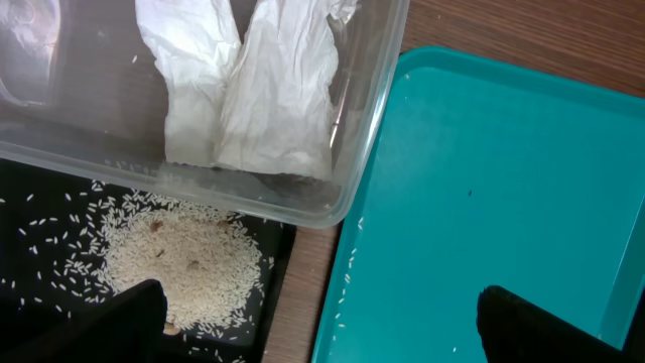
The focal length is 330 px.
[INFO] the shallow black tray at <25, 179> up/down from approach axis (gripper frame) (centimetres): down: 4.8
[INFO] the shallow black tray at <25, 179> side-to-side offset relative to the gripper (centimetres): left: 25.5
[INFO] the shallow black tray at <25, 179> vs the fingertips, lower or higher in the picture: higher
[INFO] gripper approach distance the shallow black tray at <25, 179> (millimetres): 179
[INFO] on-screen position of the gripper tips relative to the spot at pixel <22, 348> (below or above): above
